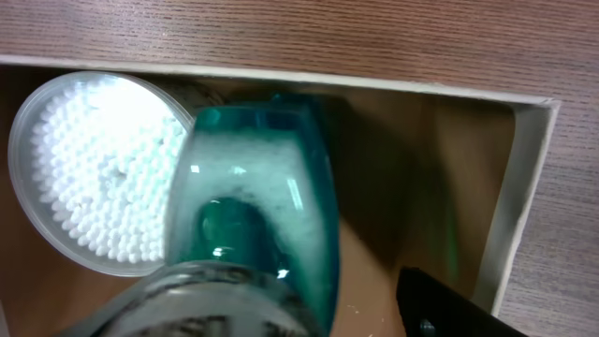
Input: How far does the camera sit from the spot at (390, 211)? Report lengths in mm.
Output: 193
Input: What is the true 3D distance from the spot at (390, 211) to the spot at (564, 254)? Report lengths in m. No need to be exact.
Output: 0.11
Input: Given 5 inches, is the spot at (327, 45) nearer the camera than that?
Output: no
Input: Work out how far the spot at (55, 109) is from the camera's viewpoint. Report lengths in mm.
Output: 110
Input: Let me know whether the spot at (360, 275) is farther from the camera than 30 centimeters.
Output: no
